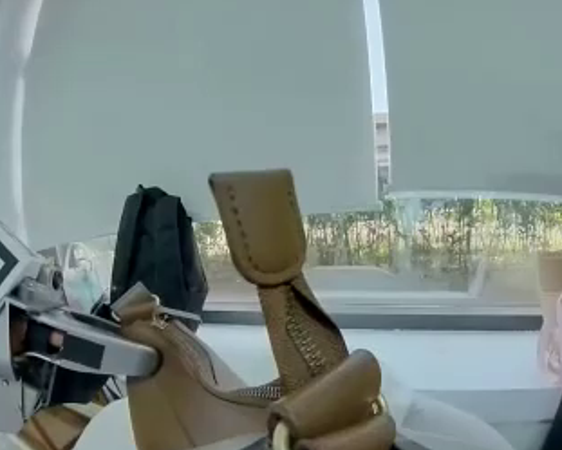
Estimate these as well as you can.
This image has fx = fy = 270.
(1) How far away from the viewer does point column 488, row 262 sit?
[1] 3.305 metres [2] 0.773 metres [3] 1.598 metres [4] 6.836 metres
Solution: 2
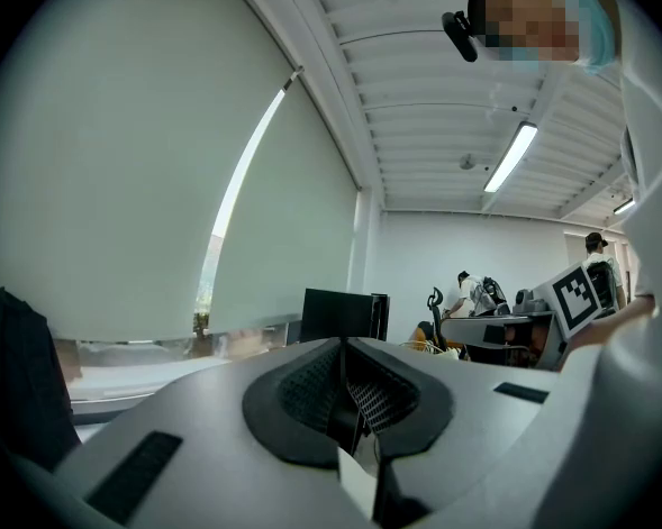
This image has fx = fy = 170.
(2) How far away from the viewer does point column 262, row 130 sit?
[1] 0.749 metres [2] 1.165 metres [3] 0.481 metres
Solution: 1
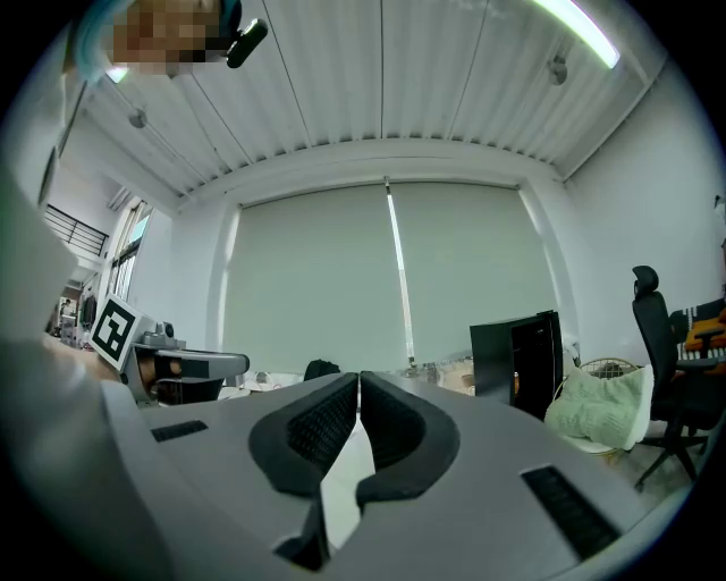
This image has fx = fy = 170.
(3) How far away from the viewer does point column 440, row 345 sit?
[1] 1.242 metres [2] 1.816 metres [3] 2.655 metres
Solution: 1
